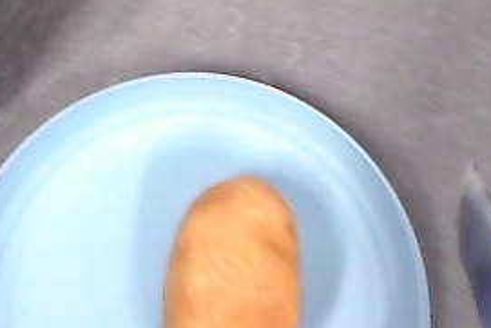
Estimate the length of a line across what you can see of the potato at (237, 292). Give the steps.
Physical size ~ 5.2 cm
Edges: (165, 286), (298, 298)
Apparent size = sqrt((298 - 165)**2 + (298 - 286)**2) = 134 px
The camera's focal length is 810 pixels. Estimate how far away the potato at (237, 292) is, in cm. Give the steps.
Depth = focal length * physical size / apparent size = 810 * 5.2 / 134 = 31.4 cm
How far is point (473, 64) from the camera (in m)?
0.40
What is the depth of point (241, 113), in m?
0.38
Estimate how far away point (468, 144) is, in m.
0.38
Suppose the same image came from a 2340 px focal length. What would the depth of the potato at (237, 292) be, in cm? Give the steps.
Depth = focal length * physical size / apparent size = 2340 * 5.2 / 134 = 90.8 cm
